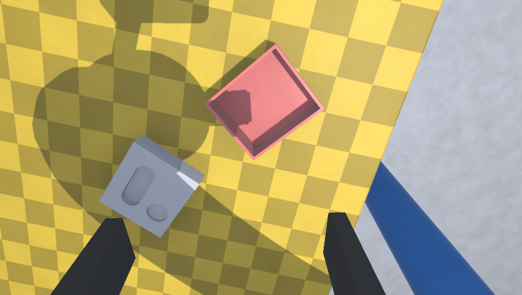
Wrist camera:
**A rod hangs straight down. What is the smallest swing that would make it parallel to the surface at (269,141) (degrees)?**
1

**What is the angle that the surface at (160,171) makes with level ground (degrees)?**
0

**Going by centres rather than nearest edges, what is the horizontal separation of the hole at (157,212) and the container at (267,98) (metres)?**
0.144

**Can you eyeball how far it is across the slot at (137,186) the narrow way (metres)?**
0.018

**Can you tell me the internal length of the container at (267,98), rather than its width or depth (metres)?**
0.065

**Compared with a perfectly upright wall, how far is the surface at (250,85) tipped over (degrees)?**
90

